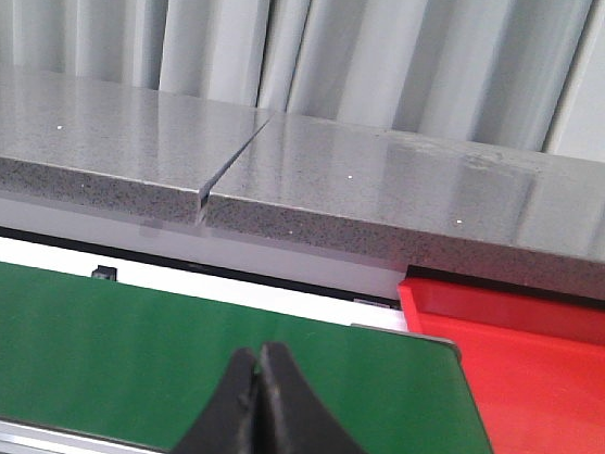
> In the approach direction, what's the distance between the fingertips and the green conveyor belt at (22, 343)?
17.7 cm forward.
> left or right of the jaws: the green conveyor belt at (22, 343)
For the green conveyor belt at (22, 343), it's left.
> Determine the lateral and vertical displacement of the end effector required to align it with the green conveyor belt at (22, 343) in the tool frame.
Move the gripper 14.1 cm left and 9.7 cm down.
